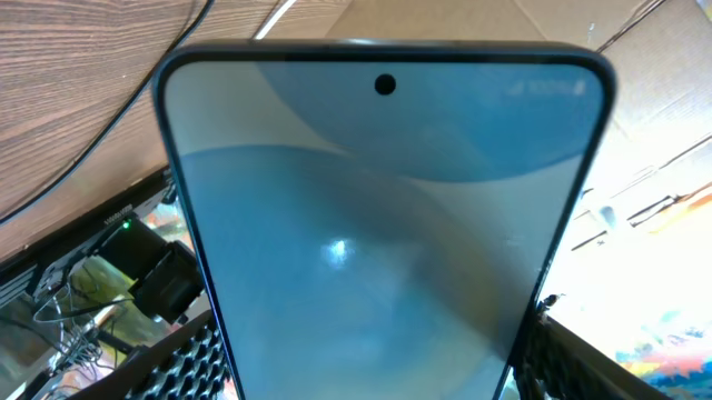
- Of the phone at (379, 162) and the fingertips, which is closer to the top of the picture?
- The phone at (379, 162) is closer to the top edge than the fingertips.
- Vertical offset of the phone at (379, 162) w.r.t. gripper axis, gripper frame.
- A correction of 1.9 inches up.
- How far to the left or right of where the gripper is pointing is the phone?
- Approximately 0.2 inches to the right.
